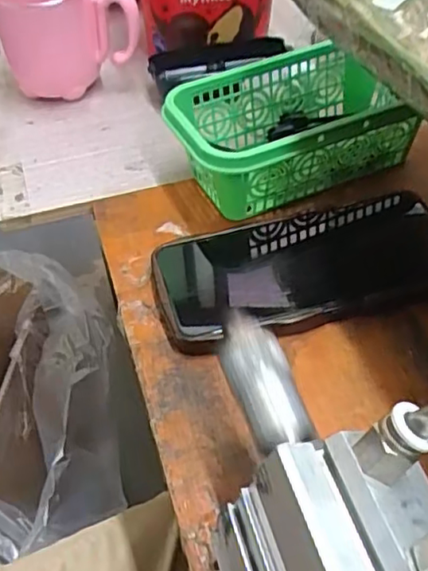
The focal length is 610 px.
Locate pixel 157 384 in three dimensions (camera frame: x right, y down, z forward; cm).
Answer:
(-2.9, 5.0, 30.6)

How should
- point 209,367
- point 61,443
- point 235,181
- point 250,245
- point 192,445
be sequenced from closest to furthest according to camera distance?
point 192,445 < point 209,367 < point 235,181 < point 250,245 < point 61,443

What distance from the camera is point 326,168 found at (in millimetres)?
388

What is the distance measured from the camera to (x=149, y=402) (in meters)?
0.299

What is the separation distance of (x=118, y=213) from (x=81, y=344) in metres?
0.268

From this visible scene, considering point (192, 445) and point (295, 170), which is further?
point (295, 170)

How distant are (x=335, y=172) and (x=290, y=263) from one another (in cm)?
6.6

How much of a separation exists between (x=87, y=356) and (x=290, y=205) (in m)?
0.317

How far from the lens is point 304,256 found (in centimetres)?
42.1

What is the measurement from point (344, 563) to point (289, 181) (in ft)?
0.866

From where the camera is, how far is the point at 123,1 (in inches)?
18.47

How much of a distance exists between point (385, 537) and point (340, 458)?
0.078 feet

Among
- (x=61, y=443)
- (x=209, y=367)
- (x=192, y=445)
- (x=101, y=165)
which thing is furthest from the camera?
(x=61, y=443)

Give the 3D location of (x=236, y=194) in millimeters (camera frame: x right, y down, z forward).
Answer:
(13, -54, 372)

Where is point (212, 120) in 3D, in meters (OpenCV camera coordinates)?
(-0.002, -0.109, 0.416)

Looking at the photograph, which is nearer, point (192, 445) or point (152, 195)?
point (192, 445)

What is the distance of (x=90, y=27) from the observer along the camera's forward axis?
0.498m

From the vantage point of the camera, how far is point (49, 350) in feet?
2.121

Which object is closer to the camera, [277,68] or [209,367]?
[209,367]

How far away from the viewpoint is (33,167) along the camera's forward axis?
1.459 ft

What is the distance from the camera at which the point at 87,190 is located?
419 mm

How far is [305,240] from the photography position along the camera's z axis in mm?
416

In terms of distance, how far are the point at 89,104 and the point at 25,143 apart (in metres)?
0.069
